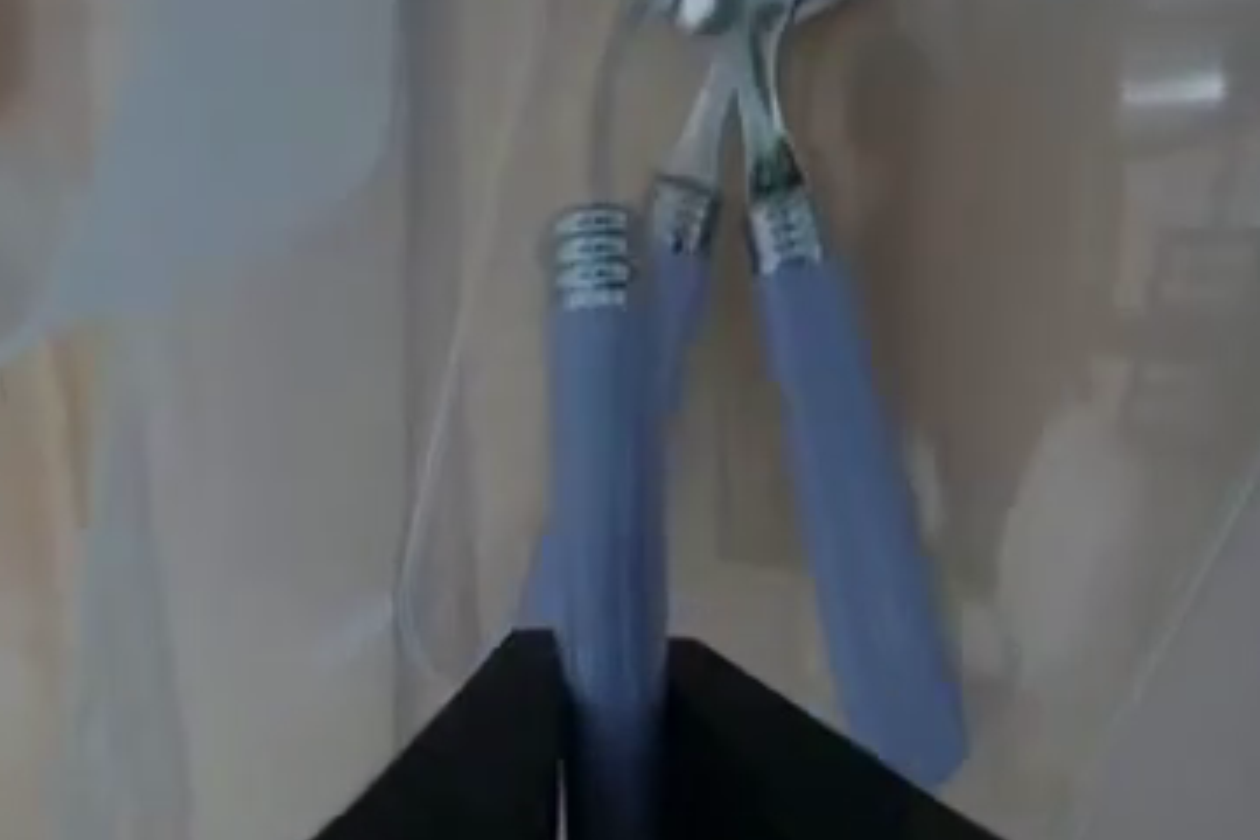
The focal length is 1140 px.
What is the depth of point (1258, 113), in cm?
14.0
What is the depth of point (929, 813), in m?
0.070
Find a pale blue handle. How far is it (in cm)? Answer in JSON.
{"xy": [901, 701], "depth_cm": 16.2}
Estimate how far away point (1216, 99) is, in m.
0.141
